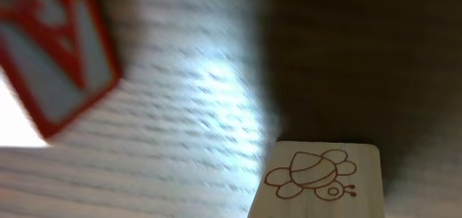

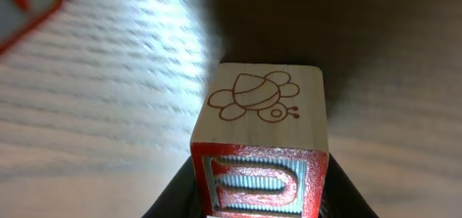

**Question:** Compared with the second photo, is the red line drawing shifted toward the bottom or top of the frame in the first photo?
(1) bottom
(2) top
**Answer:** (1)

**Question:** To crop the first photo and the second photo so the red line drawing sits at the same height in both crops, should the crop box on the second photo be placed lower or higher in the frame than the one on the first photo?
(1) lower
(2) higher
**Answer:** (2)

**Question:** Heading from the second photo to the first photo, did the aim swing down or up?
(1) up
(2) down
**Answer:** (1)

